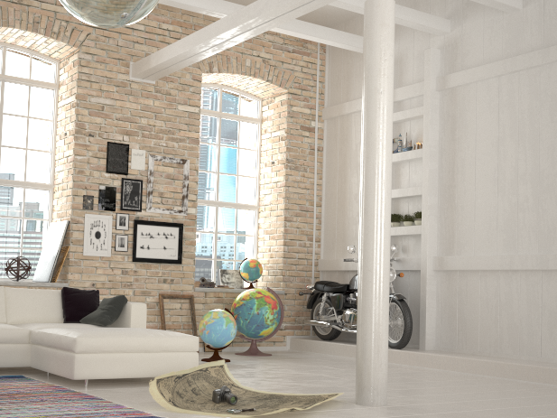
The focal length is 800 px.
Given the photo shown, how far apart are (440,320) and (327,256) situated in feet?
7.69

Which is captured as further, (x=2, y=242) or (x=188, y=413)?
(x=2, y=242)

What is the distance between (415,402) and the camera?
6.32 metres

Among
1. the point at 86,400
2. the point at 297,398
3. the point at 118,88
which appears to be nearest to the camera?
the point at 86,400

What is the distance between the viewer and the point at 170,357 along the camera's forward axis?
22.2ft

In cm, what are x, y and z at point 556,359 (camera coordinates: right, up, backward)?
(289, -158, -853)

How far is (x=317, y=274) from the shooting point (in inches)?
464

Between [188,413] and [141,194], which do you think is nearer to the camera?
[188,413]

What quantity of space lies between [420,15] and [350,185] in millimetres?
2635

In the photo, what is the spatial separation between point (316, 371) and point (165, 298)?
265cm

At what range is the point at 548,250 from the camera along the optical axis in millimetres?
8771

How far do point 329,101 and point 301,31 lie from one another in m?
1.91

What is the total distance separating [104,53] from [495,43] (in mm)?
4718

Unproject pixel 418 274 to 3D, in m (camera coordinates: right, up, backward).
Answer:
(1.76, -0.84, -10.28)

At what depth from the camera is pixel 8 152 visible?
994cm

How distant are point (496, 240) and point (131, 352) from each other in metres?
4.69

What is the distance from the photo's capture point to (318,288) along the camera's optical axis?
11.1 m

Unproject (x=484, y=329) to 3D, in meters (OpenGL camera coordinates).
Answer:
(2.36, -1.38, -9.36)

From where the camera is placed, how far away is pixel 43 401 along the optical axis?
552cm

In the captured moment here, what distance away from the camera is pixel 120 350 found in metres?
6.50

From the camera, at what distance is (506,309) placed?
9132mm

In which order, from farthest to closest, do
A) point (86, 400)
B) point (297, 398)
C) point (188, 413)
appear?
1. point (297, 398)
2. point (86, 400)
3. point (188, 413)
